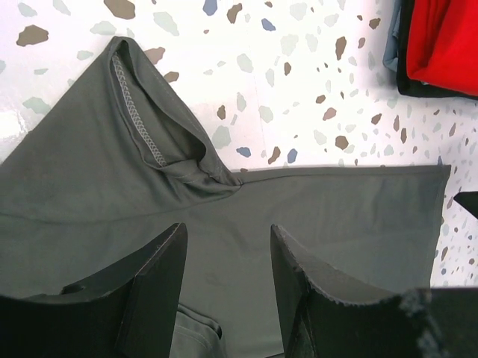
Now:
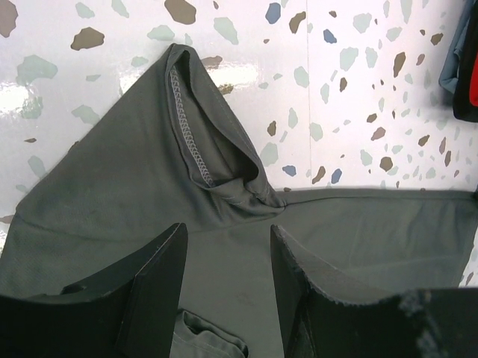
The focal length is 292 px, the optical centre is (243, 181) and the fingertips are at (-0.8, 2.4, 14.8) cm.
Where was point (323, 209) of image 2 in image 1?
[282, 188]
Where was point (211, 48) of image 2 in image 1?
[153, 40]
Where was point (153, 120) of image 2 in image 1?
[102, 108]
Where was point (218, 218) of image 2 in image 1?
[176, 198]
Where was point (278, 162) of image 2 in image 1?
[231, 144]
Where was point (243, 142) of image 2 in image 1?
[191, 125]
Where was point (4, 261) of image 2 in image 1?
out of view
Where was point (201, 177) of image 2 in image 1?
[154, 160]
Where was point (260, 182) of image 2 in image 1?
[210, 160]
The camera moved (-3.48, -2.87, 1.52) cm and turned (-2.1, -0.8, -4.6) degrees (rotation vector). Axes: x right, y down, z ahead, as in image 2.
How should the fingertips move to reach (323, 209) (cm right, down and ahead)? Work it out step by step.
Same point in image 1: (282, 188)
Lens distortion: small
Without the rotation = (282, 188) rotated by (2.1, 0.8, 4.6) degrees = (286, 181)
Disparity in x = 286 - 323 = -37 px
Pixels from centre = 286 - 243 = 43 px
Depth = (focal length * move right - pixels from centre * move ahead) / disparity = (292 * (-3.48) - 43 * 1.52) / (-37) = (-1016.16 - 65.36) / (-37) = -1081.52 / (-37) = 29.2 cm
Right of the camera = (x - centre x) * depth / focal length = (323 - 243) * 29.2 / 292 = 8.0 cm
Down from the camera = (y - centre y) * depth / focal length = (209 - 181) * 29.2 / 292 = 2.8 cm
Offset = (right, down, depth) - fingertips = (8.0, 2.8, 29.2) - (-0.8, 2.4, 14.8) = (8.8, 0.4, 14.4) cm
Between the fingers? no
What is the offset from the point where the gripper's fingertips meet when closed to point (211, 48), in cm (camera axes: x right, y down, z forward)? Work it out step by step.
Same point in image 1: (153, 40)
Lens distortion: small
Without the rotation = (153, 40) rotated by (2.1, 0.8, 4.6) degrees = (168, 20)
Disparity in x = 168 - 211 = -43 px
Pixels from centre = 168 - 243 = -75 px
Depth = (focal length * move right - pixels from centre * move ahead) / disparity = (292 * (-3.48) - (-75) * 1.52) / (-43) = (-1016.16 - (-114)) / (-43) = -902.16 / (-43) = 21.0 cm
Right of the camera = (x - centre x) * depth / focal length = (211 - 243) * 21.0 / 292 = -2.3 cm
Down from the camera = (y - centre y) * depth / focal length = (48 - 181) * 21.0 / 292 = -9.6 cm
Offset = (right, down, depth) - fingertips = (-2.3, -9.6, 21.0) - (-0.8, 2.4, 14.8) = (-1.5, -12.0, 6.2) cm
Between the fingers? no
